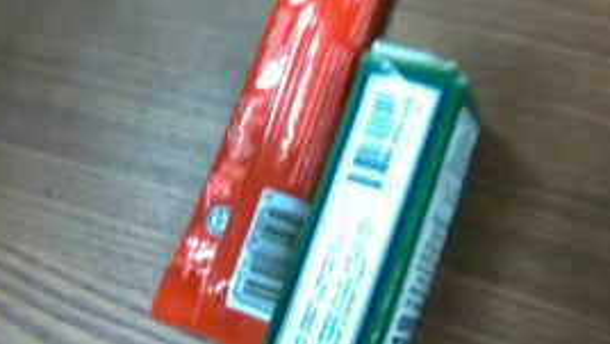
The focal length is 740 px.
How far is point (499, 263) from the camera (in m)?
0.19
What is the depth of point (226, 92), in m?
0.22
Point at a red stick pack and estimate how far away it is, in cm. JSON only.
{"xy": [231, 265], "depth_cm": 19.3}
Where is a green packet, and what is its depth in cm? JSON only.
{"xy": [367, 247], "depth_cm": 16.2}
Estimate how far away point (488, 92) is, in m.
0.20
